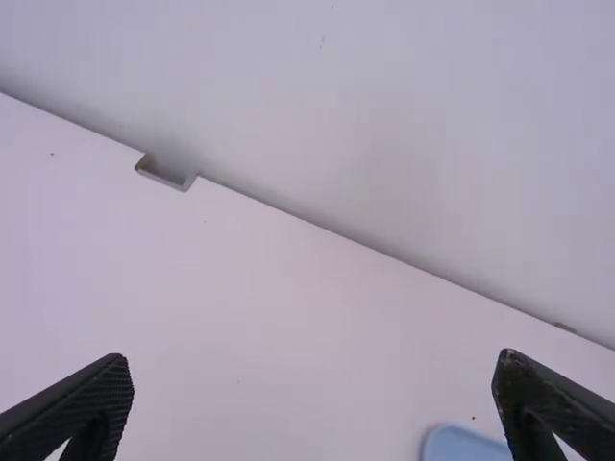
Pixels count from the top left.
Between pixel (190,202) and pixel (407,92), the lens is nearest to pixel (407,92).
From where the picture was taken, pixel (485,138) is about 0.356 m away.
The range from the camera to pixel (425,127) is 0.362 m.
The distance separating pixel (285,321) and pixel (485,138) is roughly 0.265 m.
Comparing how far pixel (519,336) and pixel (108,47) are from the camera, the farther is pixel (519,336).
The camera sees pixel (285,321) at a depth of 0.389 m.
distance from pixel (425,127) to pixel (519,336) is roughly 0.310 m
